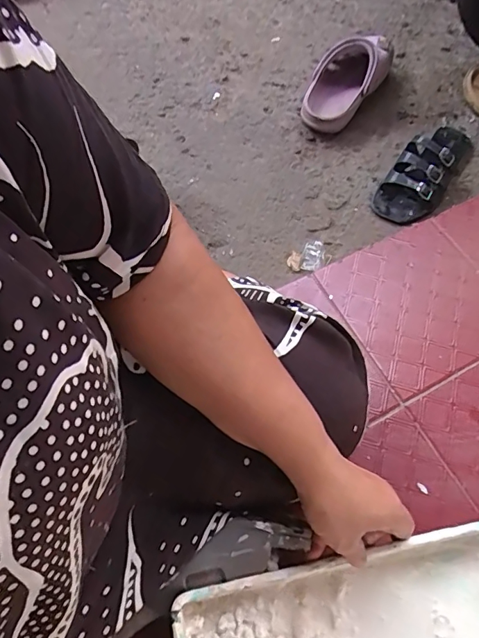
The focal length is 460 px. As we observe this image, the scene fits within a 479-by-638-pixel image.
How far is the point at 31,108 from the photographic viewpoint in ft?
0.664

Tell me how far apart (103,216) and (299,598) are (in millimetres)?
367

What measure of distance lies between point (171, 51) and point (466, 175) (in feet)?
1.786

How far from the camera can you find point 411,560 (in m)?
0.441

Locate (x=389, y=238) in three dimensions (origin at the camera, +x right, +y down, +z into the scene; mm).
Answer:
(209, -113, 643)

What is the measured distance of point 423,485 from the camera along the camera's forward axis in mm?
495

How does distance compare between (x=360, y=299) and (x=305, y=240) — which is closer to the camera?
(x=360, y=299)

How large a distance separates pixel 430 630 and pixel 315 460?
22.3 centimetres

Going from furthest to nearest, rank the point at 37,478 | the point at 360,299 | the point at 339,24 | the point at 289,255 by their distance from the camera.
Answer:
the point at 339,24, the point at 289,255, the point at 360,299, the point at 37,478

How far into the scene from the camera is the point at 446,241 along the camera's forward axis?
643 millimetres

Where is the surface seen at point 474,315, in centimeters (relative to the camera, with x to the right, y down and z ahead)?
(29.9, -0.4, 58.6)

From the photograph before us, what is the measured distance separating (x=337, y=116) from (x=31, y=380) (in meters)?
0.670

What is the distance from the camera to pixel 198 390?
342 millimetres

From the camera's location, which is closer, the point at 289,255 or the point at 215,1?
the point at 289,255

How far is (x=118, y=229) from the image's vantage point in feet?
0.911

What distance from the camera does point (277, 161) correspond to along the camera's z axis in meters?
0.735

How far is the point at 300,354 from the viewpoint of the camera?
16.39 inches

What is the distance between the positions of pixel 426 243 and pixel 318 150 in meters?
0.237

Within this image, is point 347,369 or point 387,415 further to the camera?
point 387,415

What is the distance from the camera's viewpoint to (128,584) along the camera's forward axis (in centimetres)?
36.2

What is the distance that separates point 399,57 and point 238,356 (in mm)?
764

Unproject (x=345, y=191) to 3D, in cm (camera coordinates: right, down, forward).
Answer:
(16.5, -19.9, 71.7)

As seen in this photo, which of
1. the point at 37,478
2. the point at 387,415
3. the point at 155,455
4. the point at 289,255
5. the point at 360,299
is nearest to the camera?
the point at 37,478
